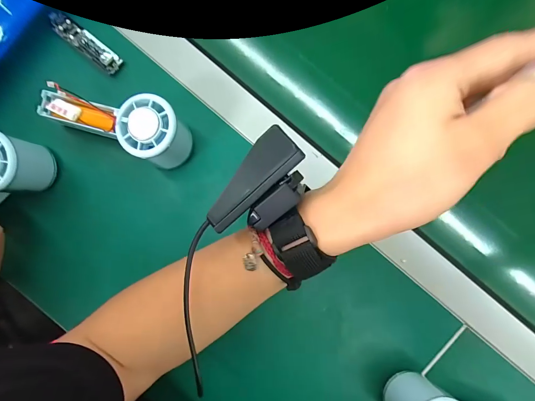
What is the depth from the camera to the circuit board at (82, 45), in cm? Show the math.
Edges: (49, 14), (120, 69)
Physical span across the view ≈ 9.9 cm
Span in pixels = √((120 − 49)² + (69 − 14)²) = 90 px
Focal length ≈ 290 px
Distance = focal length × physical span ÷ span in pixels = 290 × 9.9 ÷ 90 = 31.9 cm
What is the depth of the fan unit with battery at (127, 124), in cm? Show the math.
Edges: (46, 81), (193, 147)
Physical span across the view ≈ 16.2 cm
Span in pixels = √((193 − 46)² + (147 − 81)²) = 161 px
Distance = focal length × physical span ÷ span in pixels = 290 × 16.2 ÷ 161 = 29.2 cm
